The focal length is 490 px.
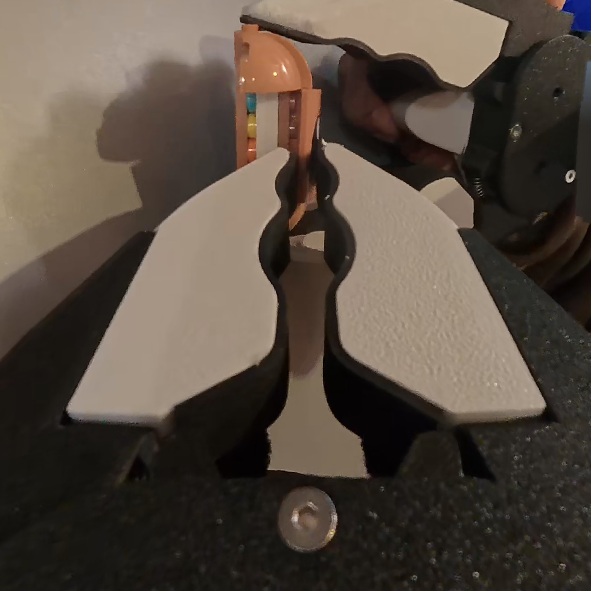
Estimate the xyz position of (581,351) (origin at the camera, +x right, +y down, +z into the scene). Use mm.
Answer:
(42, 7, 74)

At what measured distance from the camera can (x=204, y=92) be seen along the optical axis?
6.93 inches

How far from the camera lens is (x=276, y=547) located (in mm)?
55

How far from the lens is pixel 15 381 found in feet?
0.24

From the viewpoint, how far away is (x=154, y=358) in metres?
0.07

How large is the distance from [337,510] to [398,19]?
13.7 cm

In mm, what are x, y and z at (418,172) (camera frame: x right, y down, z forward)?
(48, -48, 180)

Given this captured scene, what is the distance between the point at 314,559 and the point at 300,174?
0.331 ft

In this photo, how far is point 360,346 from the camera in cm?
7.5

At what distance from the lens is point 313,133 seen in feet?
0.43

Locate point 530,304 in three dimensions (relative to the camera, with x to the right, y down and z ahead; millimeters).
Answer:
(39, 1, 80)

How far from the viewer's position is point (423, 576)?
5.3 centimetres

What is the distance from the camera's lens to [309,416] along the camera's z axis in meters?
0.22

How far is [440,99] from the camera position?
0.18 m
